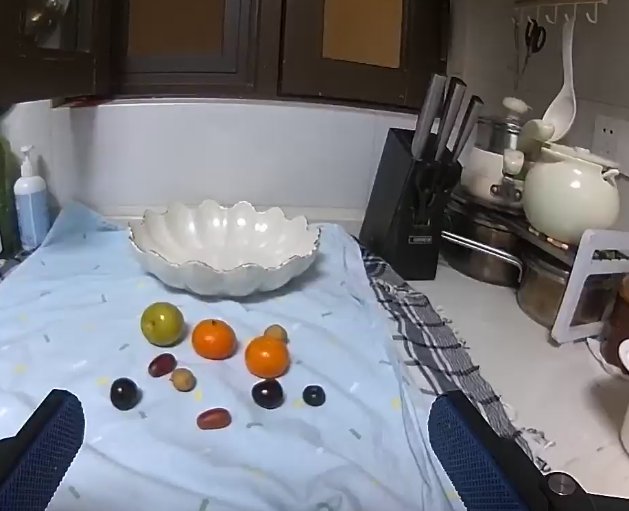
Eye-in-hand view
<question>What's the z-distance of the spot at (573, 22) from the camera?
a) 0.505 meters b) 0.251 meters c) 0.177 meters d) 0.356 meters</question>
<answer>a</answer>
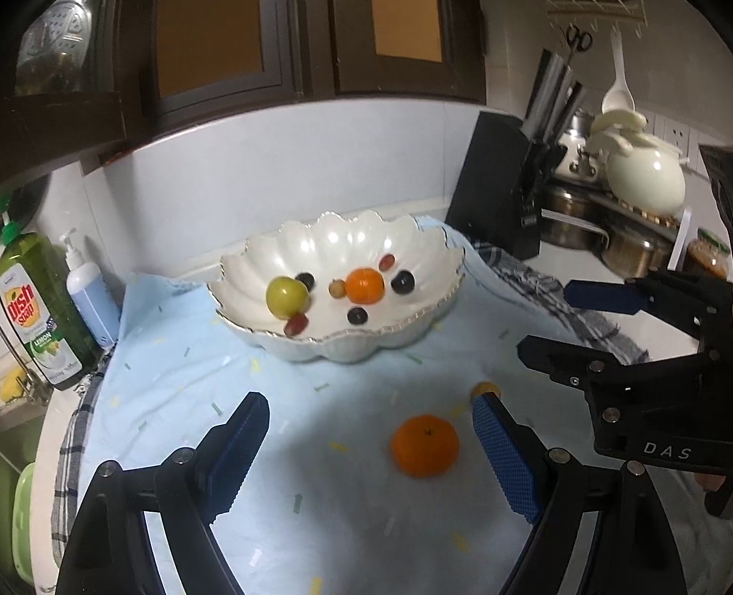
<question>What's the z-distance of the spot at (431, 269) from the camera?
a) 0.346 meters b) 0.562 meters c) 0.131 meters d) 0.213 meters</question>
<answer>a</answer>
